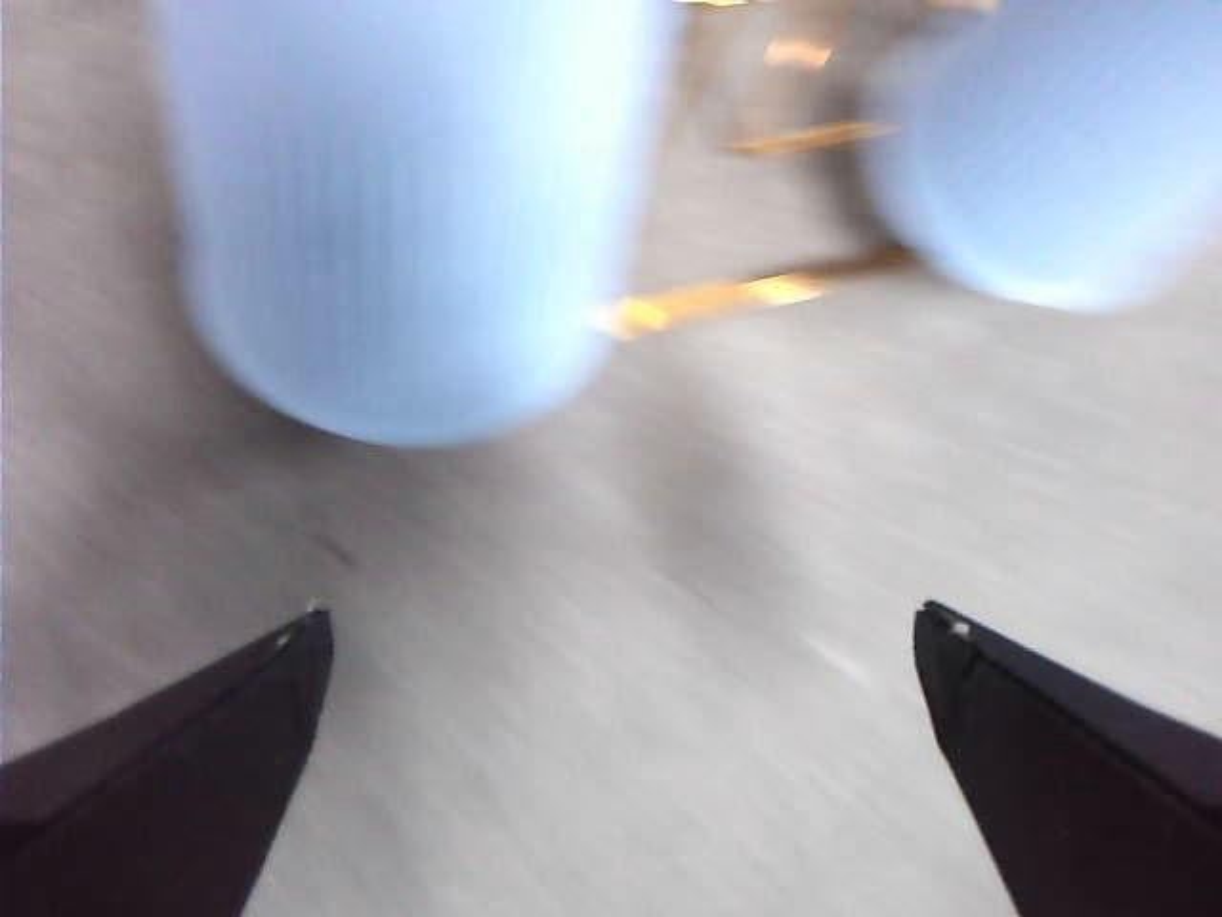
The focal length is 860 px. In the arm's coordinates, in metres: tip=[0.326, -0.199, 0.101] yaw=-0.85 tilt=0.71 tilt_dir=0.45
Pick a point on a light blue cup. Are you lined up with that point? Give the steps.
Light blue cup: pixel (409, 176)
Where the gripper would land if lowered vertically: (545, 678)
Offset right in the image ≈ -0.036 m
Offset up in the image ≈ 0.059 m
Image right, in the arm's axes = (cos(yaw), sin(yaw)) = (cos(-0.85), sin(-0.85)) = (0.660, -0.751)
Image up, in the arm's axes = (-sin(yaw), cos(yaw)) = (0.751, 0.660)
Move = offset right · image right + offset up · image up = -0.036 · (0.660, -0.751) + 0.059 · (0.751, 0.660) = (0.021, 0.066) m
New position = tip + move = (0.326, -0.199) + (0.021, 0.066) = (0.347, -0.133) m
Distance to move = √(0.021² + 0.066²) = 0.069 m
Lined up (within 0.02 m)? 0.069 ≥ 0.02, so no
